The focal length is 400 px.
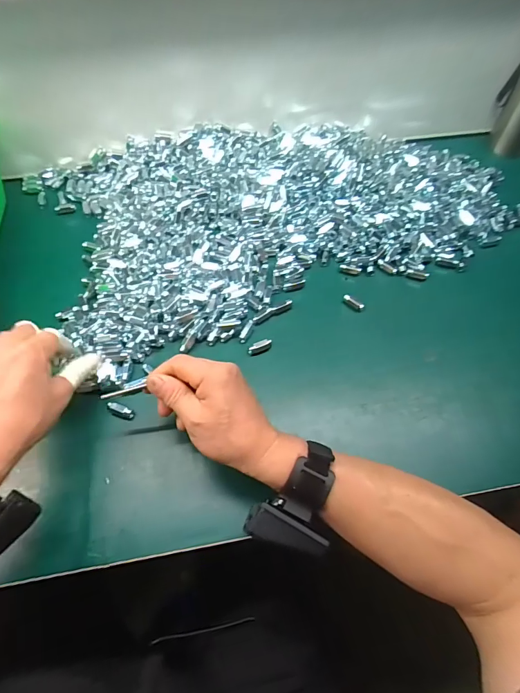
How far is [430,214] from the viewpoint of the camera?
56.3 centimetres

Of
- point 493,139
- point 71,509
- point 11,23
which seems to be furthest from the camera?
point 493,139

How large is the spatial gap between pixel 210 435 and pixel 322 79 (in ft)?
1.835

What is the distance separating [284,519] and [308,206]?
411mm

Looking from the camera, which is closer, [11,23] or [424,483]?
[424,483]

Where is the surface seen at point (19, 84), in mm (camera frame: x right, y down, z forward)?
(-324, -353, 541)

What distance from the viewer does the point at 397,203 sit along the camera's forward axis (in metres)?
0.574

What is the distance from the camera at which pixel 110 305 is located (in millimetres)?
490

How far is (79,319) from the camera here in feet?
1.573

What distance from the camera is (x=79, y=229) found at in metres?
0.581

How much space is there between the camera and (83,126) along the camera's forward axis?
589 mm

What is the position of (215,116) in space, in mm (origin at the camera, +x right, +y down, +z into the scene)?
(-67, -346, 606)

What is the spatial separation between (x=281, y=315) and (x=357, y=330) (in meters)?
0.095

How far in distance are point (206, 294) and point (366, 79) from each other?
433 millimetres

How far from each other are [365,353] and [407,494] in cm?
18.4

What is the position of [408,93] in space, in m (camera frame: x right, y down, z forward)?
(0.237, -0.403, 0.642)

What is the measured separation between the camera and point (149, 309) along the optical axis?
18.71 inches

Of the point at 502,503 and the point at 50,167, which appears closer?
the point at 50,167

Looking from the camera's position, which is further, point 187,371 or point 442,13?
point 442,13

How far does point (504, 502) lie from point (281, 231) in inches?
40.52

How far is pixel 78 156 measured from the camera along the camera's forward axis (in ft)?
2.010

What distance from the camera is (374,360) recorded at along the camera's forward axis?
47.2 cm

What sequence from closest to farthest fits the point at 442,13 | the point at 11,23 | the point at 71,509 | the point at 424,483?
the point at 424,483, the point at 71,509, the point at 11,23, the point at 442,13
